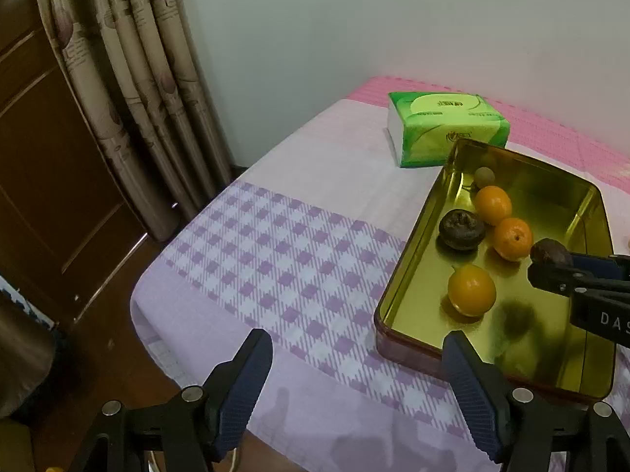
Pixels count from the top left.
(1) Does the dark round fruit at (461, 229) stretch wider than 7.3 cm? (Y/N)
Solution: N
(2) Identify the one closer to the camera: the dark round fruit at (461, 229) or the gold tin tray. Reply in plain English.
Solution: Between the gold tin tray and the dark round fruit at (461, 229), the nearer to the camera turns out to be the gold tin tray.
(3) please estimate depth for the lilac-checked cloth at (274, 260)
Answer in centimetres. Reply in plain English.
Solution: The lilac-checked cloth at (274, 260) has a depth from the camera of 27 cm.
